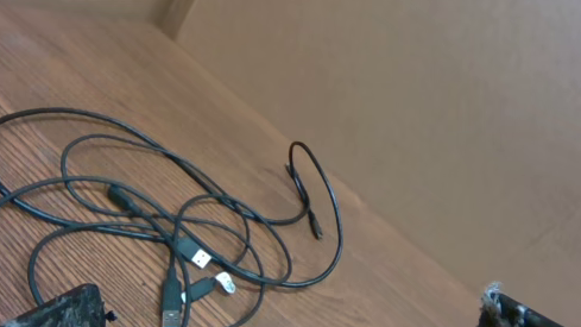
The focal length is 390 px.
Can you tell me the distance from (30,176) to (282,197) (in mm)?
277

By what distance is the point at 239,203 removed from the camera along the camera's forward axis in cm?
41.9

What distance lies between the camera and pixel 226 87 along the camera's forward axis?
0.684 metres

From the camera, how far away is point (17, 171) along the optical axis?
0.980 feet

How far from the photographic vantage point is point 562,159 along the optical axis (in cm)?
52.1

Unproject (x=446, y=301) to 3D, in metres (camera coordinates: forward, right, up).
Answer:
(0.527, 0.216, -0.192)

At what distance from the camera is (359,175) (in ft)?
2.081

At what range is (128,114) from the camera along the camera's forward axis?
447mm

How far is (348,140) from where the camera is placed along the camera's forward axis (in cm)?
63.0

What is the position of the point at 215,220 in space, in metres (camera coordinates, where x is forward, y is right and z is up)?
(0.387, -0.075, -0.057)

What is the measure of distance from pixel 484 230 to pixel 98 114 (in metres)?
0.547

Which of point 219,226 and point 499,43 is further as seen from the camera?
point 499,43

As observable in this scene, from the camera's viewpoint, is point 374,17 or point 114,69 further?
point 374,17

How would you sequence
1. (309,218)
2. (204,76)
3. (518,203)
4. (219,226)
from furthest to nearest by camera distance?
(204,76)
(518,203)
(309,218)
(219,226)

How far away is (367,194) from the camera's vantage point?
635 millimetres

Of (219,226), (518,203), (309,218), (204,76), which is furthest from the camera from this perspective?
(204,76)

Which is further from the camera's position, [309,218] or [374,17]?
[374,17]

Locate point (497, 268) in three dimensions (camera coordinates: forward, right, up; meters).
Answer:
(0.583, 0.319, -0.161)

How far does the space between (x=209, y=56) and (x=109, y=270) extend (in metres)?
0.501

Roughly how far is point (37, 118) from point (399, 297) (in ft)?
1.429

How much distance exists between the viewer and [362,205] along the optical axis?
0.624 meters

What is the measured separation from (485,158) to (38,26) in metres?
0.625

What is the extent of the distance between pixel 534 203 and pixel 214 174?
1.484 feet
